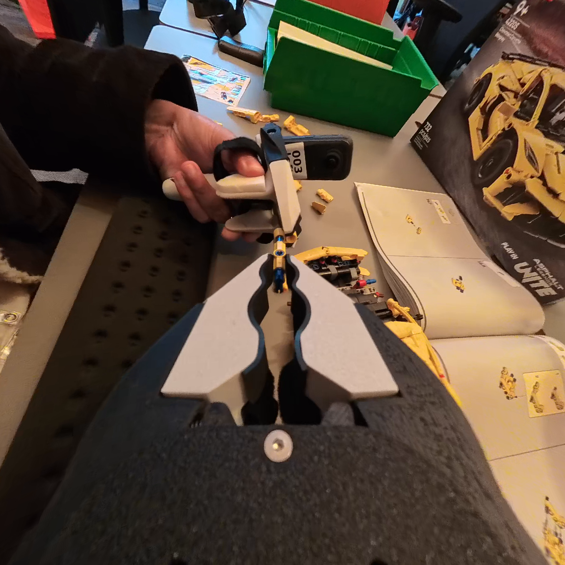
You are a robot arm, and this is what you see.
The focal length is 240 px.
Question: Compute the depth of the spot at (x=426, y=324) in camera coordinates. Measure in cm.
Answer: 25.7 cm

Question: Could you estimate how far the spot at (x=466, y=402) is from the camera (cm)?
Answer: 22.8 cm

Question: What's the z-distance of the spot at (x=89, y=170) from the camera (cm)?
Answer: 27.1 cm

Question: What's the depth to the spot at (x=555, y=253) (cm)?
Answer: 31.6 cm

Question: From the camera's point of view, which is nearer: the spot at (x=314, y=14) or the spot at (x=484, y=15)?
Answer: the spot at (x=314, y=14)

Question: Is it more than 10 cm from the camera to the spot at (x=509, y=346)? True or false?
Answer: true

